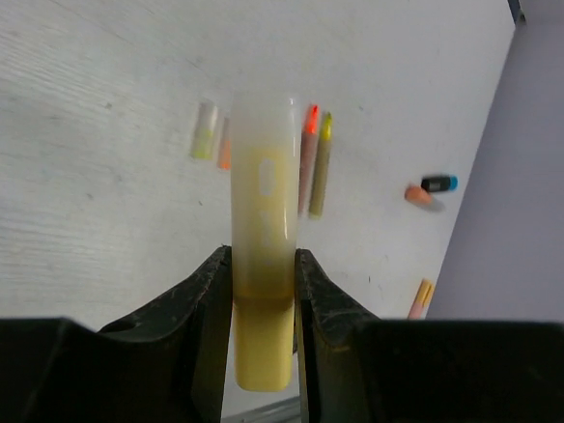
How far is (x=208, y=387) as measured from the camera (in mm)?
90

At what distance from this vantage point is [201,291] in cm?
9.7

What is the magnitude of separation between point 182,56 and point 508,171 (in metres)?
0.69

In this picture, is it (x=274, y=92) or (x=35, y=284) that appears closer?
(x=35, y=284)

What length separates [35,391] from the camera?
33 mm

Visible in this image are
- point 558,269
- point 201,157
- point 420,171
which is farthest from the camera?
point 558,269

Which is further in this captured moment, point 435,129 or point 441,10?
point 435,129

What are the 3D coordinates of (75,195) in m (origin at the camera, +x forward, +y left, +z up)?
(0.223, 0.122, 0.009)

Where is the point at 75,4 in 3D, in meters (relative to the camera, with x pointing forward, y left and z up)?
(0.200, 0.110, 0.111)

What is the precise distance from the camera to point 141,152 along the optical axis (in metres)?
0.25

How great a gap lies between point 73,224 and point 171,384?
197mm

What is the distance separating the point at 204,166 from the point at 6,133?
124 mm

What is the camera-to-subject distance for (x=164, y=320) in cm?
7.8

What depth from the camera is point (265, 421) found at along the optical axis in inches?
17.16

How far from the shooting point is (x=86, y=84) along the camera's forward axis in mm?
213

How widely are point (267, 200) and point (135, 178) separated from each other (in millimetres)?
150

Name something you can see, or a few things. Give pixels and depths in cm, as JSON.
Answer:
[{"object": "translucent yellow plastic highlighter barrel", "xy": [264, 191], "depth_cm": 12.8}]

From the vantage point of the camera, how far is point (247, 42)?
11.22 inches
